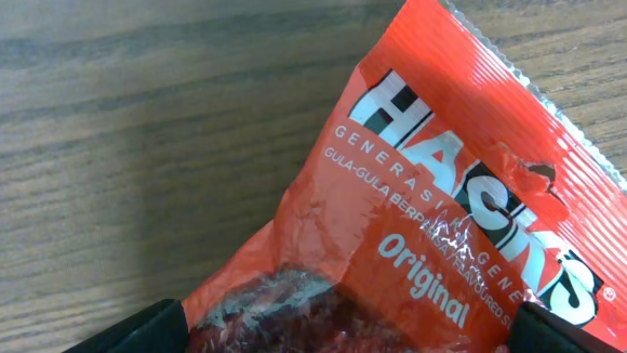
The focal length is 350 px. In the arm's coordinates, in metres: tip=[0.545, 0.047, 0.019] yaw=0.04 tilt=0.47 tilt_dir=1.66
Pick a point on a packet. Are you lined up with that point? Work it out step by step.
Packet: pixel (458, 214)
Where the gripper would land: (342, 319)
Offset right in the picture: about 0.029 m
Offset up in the picture: about 0.029 m
Picture right, in the arm's axes = (cos(yaw), sin(yaw)) = (cos(0.04), sin(0.04)) = (0.999, 0.040)
Picture up, in the arm's axes = (-sin(yaw), cos(yaw)) = (-0.040, 0.999)
Move = offset right * picture right + offset up * picture up = 0.029 * (0.999, 0.040) + 0.029 * (-0.040, 0.999) = (0.028, 0.030) m
Goal = tip + move = (0.545, 0.047) + (0.028, 0.030) = (0.573, 0.077) m
Length of the move = sqrt(0.028^2 + 0.030^2) = 0.041 m
Lined up (within 0.02 m)? 0.041 >= 0.02, so no
